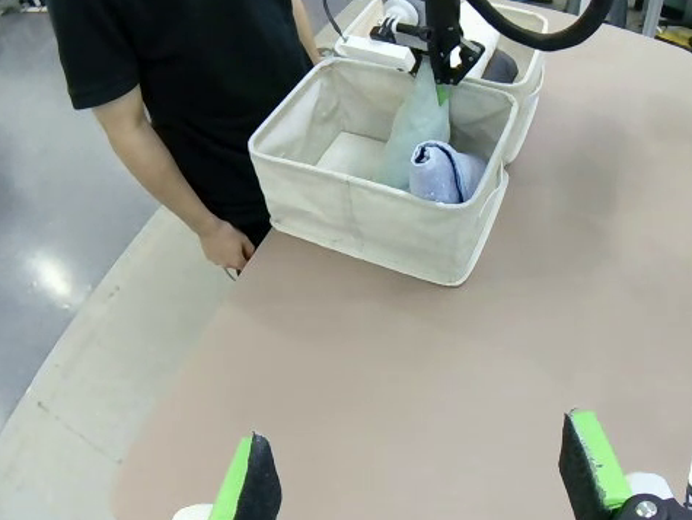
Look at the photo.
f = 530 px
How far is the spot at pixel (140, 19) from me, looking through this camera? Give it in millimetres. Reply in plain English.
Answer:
Measured from the camera, the spot at pixel (140, 19) is 627 mm away.
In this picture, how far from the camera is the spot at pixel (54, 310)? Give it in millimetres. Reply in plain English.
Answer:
From the viewpoint of this photo, the spot at pixel (54, 310) is 1777 mm away.
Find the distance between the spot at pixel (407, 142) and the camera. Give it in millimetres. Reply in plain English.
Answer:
The range from the camera to the spot at pixel (407, 142) is 628 mm.
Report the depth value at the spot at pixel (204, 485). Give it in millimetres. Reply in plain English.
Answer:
The spot at pixel (204, 485) is at a depth of 517 mm.
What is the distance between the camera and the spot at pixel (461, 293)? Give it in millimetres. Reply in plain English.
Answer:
From the viewpoint of this photo, the spot at pixel (461, 293) is 623 mm away.
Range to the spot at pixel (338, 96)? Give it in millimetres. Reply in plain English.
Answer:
The spot at pixel (338, 96) is at a depth of 758 mm.
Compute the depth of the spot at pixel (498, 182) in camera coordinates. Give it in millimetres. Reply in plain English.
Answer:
The image puts the spot at pixel (498, 182) at a depth of 659 mm.
